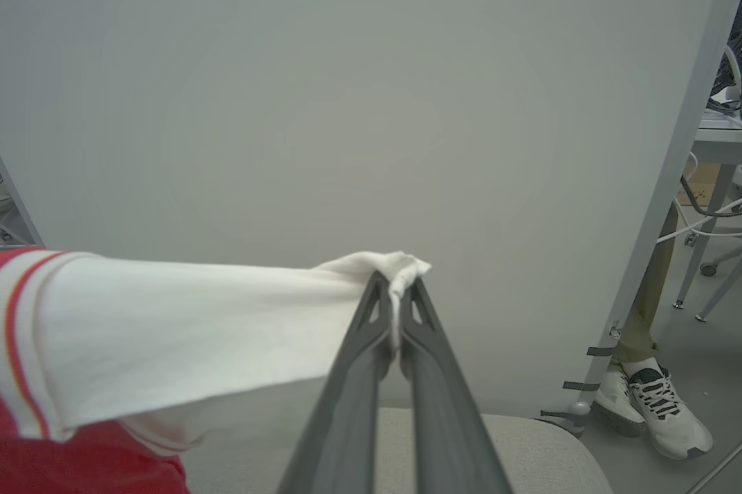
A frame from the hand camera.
<question>One statement says the garment at 635,349 is right of the image centre; another says it is left. Which should be rejected, the second or the first? Answer in JSON.</question>
<answer>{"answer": "the second"}</answer>
<question>Taking x to grow rightward, would the offset dx = x_object - x_centre for the shoe be negative or positive? Answer in JSON.</question>
<answer>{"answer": "positive"}</answer>
